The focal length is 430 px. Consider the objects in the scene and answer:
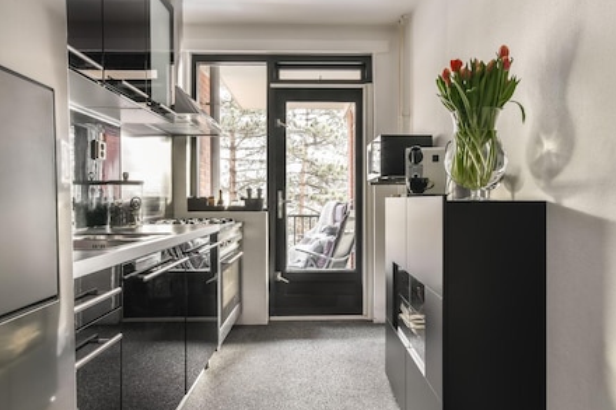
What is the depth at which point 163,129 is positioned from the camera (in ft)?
11.3

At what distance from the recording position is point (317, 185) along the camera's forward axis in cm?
407

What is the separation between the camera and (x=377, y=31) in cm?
387

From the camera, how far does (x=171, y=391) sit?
2028 mm

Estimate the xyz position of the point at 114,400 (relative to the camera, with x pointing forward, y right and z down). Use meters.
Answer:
(1.43, -0.64, 0.65)

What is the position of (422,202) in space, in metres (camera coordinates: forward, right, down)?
(1.70, 0.46, -0.01)

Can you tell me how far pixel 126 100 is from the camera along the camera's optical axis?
2.12 m

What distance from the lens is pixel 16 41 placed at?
1.00 meters

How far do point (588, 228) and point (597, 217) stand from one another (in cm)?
5

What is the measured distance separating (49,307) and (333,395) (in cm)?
179

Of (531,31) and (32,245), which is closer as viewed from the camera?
(32,245)

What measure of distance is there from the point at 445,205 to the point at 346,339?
7.60 ft

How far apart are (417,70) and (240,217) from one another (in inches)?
78.4

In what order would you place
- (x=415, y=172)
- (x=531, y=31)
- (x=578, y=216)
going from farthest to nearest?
(x=415, y=172)
(x=531, y=31)
(x=578, y=216)

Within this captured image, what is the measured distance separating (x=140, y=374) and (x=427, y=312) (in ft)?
3.67

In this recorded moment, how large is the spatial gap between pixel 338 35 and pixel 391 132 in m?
1.00

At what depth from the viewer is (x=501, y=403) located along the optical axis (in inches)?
55.6

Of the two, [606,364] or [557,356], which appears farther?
[557,356]

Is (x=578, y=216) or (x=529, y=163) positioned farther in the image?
(x=529, y=163)

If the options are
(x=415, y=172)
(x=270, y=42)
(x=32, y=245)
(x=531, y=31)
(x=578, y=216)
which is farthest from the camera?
(x=270, y=42)

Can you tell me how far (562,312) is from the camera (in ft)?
4.48

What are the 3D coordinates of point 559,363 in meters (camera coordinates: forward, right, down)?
(1.38, 0.83, 0.52)

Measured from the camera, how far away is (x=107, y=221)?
8.59ft
